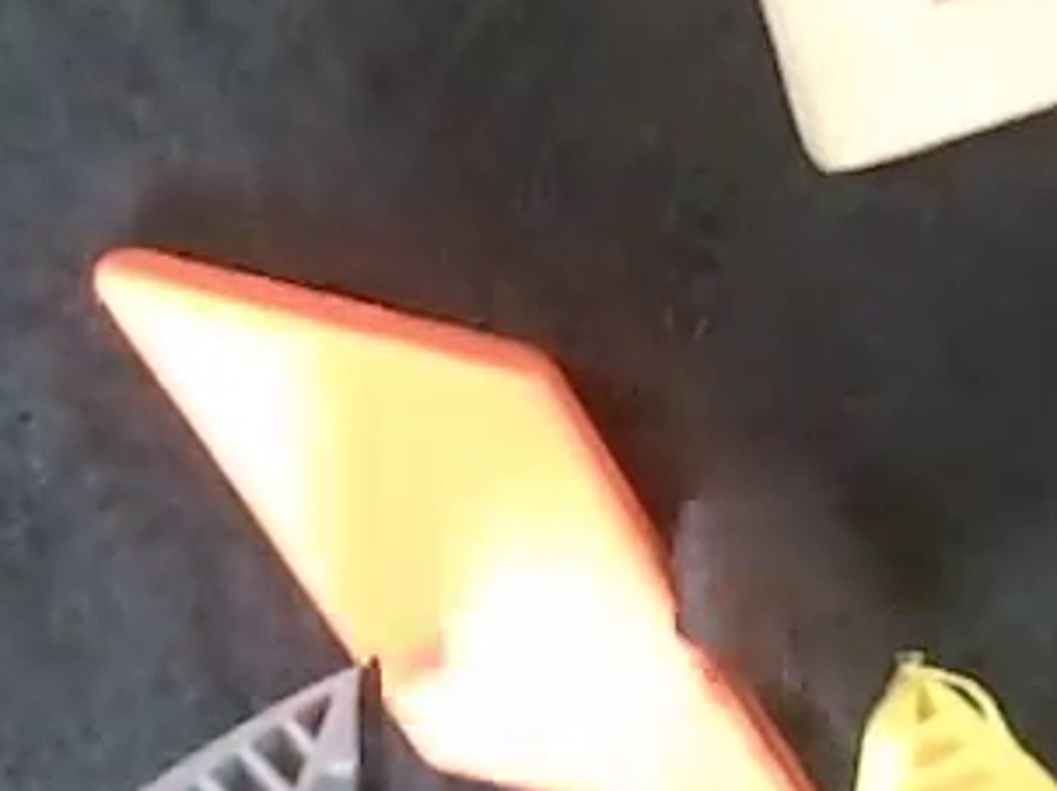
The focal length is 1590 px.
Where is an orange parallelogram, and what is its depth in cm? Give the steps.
Location: (418, 463)
Opposite edges: (346, 642), (607, 459)
Span in the image = √((607 - 346)² + (642 - 459)²) = 319 px
Real span ≈ 2.7 cm
Distance = focal length · real span / span in the image = 1590 · 2.7 / 319 = 13.5 cm
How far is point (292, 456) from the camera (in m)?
0.125
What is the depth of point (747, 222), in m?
0.122
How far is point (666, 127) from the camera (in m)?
0.120
